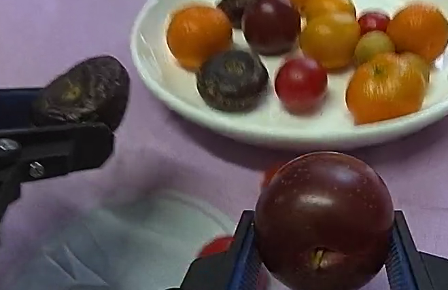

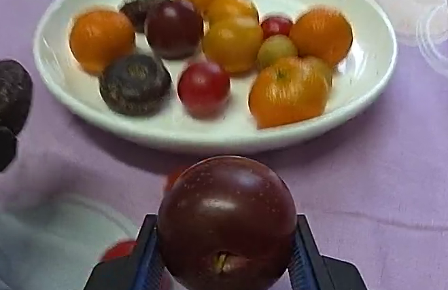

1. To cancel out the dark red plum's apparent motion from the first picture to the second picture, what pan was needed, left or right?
left
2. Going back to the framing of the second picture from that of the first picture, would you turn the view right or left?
right
